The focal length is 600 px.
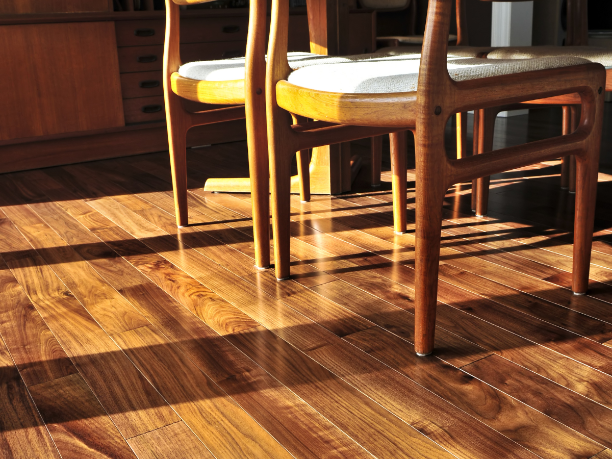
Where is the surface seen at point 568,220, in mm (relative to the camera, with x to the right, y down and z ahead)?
(710, -24, 1609)

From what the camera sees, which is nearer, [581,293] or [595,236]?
[581,293]

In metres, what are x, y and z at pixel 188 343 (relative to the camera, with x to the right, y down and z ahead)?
(-0.20, 0.20, 1.04)

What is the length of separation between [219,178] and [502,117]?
2012 mm

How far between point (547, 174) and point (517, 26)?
1659 mm

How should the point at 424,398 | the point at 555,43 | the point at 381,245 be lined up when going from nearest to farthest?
the point at 424,398, the point at 381,245, the point at 555,43

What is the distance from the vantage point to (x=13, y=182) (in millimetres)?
2293

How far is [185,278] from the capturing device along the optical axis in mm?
1324

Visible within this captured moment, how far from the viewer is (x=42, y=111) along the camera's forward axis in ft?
8.18

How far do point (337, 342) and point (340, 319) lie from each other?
0.28 feet

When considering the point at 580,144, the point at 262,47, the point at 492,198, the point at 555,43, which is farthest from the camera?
the point at 555,43

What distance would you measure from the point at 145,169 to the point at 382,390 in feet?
5.96

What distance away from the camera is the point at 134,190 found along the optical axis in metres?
2.11

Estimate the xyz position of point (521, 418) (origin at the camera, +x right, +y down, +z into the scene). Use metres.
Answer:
(0.29, 0.25, 0.80)

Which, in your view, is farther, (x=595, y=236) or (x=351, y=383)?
(x=595, y=236)

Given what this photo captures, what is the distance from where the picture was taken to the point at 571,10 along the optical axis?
1.75 metres

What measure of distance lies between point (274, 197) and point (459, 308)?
428 mm

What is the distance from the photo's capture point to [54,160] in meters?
2.57

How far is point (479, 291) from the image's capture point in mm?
1191

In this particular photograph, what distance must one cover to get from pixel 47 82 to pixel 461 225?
184 centimetres

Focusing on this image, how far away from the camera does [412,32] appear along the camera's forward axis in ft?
12.6

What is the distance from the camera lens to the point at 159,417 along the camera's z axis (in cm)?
84

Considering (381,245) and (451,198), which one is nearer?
(381,245)
